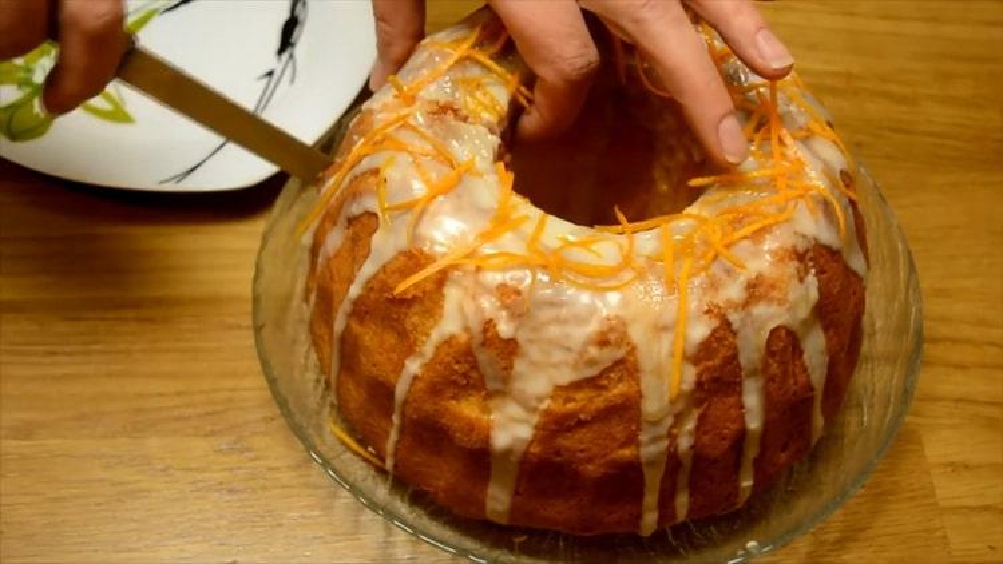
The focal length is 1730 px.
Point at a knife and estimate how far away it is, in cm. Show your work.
Location: (218, 112)
Edge pixels: (122, 59), (322, 171)
Apparent size = √((322 − 122)² + (171 − 59)²) = 229 px
Actual size ≈ 10.1 cm
Depth = focal length × actual size ÷ apparent size = 1730 × 10.1 ÷ 229 = 76.3 cm
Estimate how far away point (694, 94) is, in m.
0.705
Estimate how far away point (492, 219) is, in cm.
70.3
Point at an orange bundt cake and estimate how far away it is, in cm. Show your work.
Location: (578, 301)
Edge pixels: (313, 265), (859, 325)
Apparent size = √((859 − 313)² + (325 − 265)²) = 549 px
Actual size ≈ 22.9 cm
Depth = focal length × actual size ÷ apparent size = 1730 × 22.9 ÷ 549 = 72.2 cm
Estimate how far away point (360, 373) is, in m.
0.743
